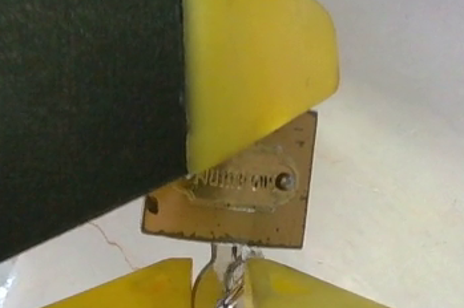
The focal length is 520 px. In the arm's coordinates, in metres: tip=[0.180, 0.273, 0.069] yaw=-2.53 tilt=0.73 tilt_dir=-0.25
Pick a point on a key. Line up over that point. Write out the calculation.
Key: pixel (216, 296)
Where the gripper would land: (229, 279)
Error right in the picture ≈ -0.002 m
Error up in the picture ≈ -0.003 m
Picture right, in the arm's axes = (cos(yaw), sin(yaw)) = (cos(-2.53), sin(-2.53)) = (-0.819, -0.574)
Picture up, in the arm's axes = (-sin(yaw), cos(yaw)) = (0.574, -0.819)
Move = error right · picture right + error up · picture up = -0.002 · (-0.819, -0.574) + (-0.003) · (0.574, -0.819) = (0.000, 0.004) m
New position = tip + move = (0.180, 0.273) + (0.000, 0.004) = (0.180, 0.277) m
Distance to move = √(0.000² + 0.004²) = 0.004 m
Lined up to begin with (within 0.02 m)? 0.004 < 0.02, so yes
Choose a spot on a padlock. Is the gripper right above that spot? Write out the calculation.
Padlock: pixel (243, 190)
Where the gripper would land: (229, 279)
Error right in the picture ≈ 0.005 m
Error up in the picture ≈ 0.017 m
Picture right, in the arm's axes = (cos(yaw), sin(yaw)) = (cos(-2.53), sin(-2.53)) = (-0.819, -0.574)
Picture up, in the arm's axes = (-sin(yaw), cos(yaw)) = (0.574, -0.819)
Move = error right · picture right + error up · picture up = 0.005 · (-0.819, -0.574) + 0.017 · (0.574, -0.819) = (0.006, -0.017) m
New position = tip + move = (0.180, 0.273) + (0.006, -0.017) = (0.186, 0.256) m
Distance to move = √(0.006² + (-0.017)²) = 0.018 m
Lined up (within 0.02 m)? 0.018 < 0.02, so yes
